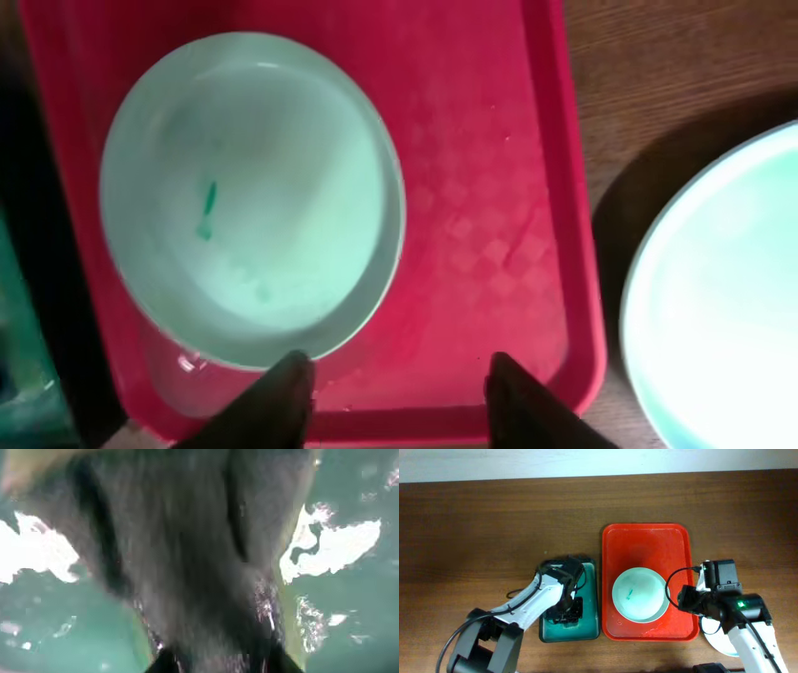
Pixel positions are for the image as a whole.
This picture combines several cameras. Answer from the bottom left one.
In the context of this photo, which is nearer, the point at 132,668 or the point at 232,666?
the point at 232,666

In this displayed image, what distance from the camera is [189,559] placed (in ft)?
0.247

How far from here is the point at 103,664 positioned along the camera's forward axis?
0.388 feet

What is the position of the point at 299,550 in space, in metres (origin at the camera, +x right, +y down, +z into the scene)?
(0.028, -0.003, 0.083)

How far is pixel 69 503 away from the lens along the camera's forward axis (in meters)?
0.074

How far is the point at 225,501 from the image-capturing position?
2.71 inches

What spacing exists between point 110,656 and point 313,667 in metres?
0.077

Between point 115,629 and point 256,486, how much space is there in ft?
0.217

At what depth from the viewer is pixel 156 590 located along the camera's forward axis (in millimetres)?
80

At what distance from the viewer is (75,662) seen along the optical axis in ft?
0.385

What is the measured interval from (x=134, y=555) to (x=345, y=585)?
0.063 meters

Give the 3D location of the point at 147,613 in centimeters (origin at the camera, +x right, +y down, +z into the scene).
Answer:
(-1.4, 1.4, 8.4)

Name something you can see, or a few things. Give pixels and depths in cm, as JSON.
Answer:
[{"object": "sponge", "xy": [177, 551], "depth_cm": 7.5}]

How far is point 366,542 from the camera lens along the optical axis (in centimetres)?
8.3

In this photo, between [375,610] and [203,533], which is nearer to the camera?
[203,533]

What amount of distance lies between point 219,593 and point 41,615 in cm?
5.9

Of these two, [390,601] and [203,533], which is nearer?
[203,533]

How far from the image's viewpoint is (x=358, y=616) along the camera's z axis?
102 millimetres
